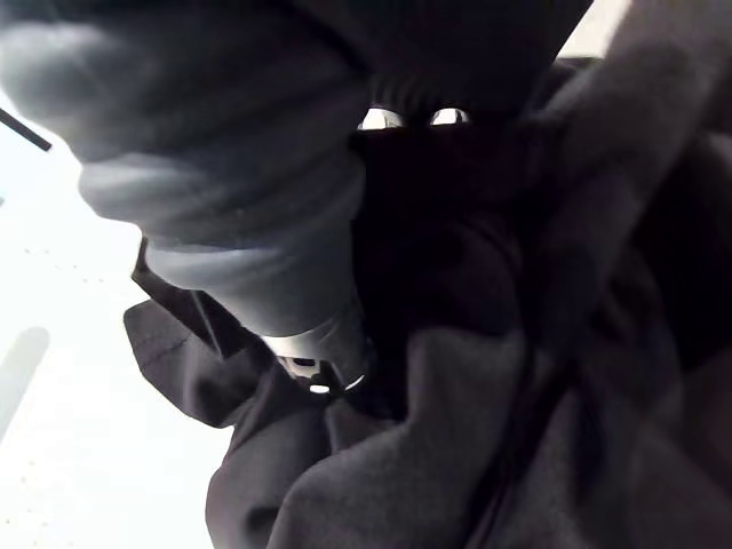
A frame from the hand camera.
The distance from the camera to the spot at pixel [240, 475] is 11 centimetres.
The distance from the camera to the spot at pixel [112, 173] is 5 centimetres.
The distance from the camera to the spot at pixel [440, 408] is 8 centimetres.
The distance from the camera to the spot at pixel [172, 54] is 4 centimetres.
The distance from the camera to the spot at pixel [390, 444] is 8 centimetres.
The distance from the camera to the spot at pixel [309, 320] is 8 centimetres.
